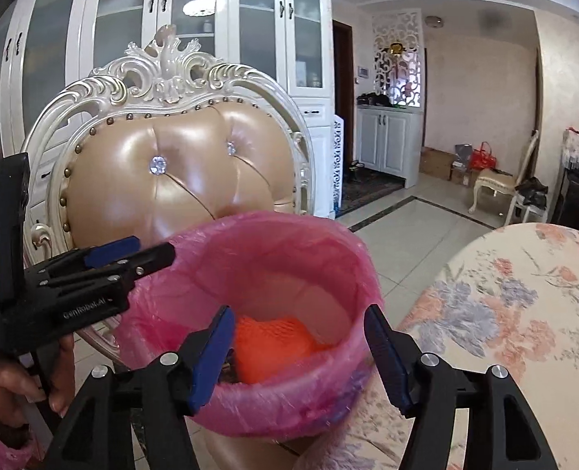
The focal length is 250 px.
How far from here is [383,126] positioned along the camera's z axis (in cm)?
277.2

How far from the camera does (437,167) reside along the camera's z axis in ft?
10.82

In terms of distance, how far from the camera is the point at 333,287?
0.30 metres

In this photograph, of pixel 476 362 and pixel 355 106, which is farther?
pixel 355 106

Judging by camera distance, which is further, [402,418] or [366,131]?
[366,131]

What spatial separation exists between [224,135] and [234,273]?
203 mm

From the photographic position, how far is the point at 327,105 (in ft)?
5.27

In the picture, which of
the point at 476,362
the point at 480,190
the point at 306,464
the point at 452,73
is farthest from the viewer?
the point at 452,73

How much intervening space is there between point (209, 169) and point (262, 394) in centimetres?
28.4

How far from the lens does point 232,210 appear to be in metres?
0.35

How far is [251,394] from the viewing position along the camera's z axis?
12.6cm

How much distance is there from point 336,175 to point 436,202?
53.55 inches

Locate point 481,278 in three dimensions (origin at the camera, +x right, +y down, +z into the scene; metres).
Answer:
(0.250, 0.053, 0.255)

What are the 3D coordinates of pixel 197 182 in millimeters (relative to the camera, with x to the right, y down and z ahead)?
(-121, -70, 312)

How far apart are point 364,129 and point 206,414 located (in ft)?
11.17

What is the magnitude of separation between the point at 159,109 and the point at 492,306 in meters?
0.51

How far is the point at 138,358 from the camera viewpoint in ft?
0.48

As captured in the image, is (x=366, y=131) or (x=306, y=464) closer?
(x=306, y=464)

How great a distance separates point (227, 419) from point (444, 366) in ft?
0.43

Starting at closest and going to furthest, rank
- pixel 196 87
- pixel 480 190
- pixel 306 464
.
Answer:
1. pixel 306 464
2. pixel 196 87
3. pixel 480 190

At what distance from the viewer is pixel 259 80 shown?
0.42m

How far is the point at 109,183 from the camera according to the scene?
231mm

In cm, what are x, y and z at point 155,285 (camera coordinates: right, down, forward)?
(-14.4, 5.2, 23.8)
